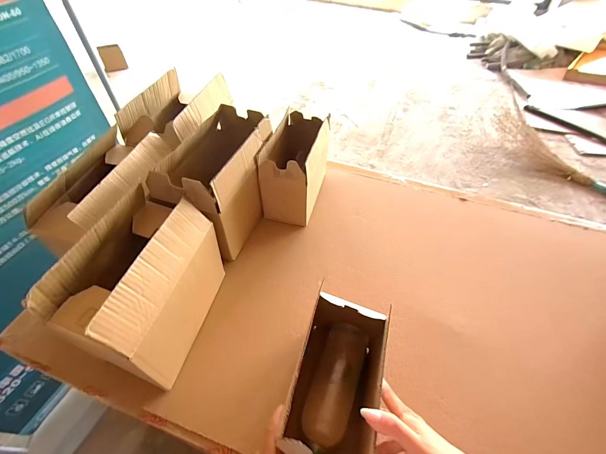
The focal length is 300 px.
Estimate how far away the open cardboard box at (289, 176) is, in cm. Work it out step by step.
Edges: (297, 110), (281, 222)
True span ≈ 25.8 cm
Span in the image = sqrt((297 - 281)^2 + (222 - 110)^2) = 113 px
Depth = focal length * true span / span in the image = 300 * 25.8 / 113 = 68.5 cm
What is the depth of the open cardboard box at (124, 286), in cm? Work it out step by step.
Edges: (182, 198), (104, 360)
True span ≈ 28.5 cm
Span in the image = sqrt((182 - 104)^2 + (360 - 198)^2) = 180 px
Depth = focal length * true span / span in the image = 300 * 28.5 / 180 = 47.5 cm
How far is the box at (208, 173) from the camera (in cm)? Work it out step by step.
Edges: (252, 110), (173, 204)
True span ≈ 25.4 cm
Span in the image = sqrt((252 - 173)^2 + (204 - 110)^2) = 123 px
Depth = focal length * true span / span in the image = 300 * 25.4 / 123 = 62.0 cm
